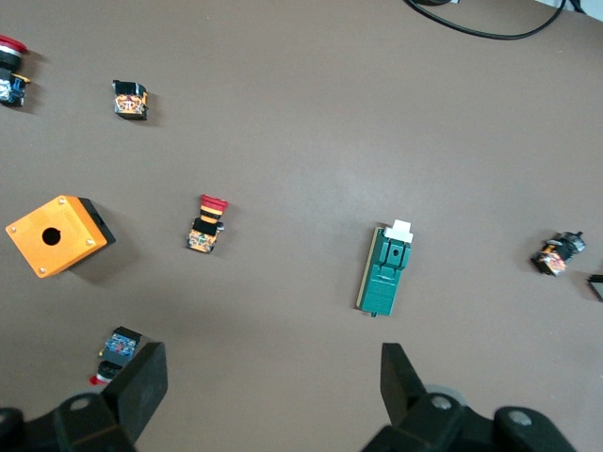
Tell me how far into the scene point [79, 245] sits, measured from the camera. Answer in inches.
17.1 in
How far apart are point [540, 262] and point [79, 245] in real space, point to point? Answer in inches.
25.2 in
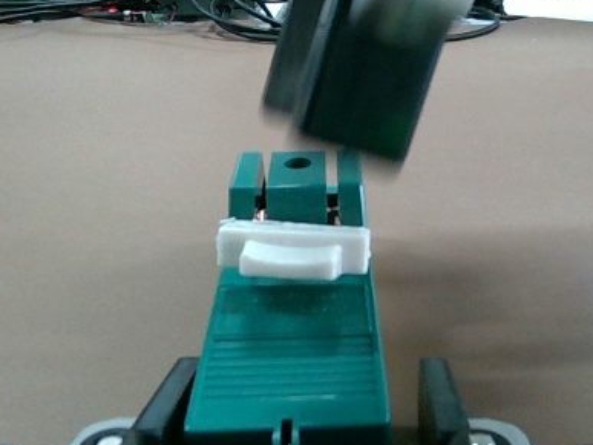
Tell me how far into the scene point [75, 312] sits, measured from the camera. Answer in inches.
8.4 in
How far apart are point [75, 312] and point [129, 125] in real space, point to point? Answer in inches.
7.0 in
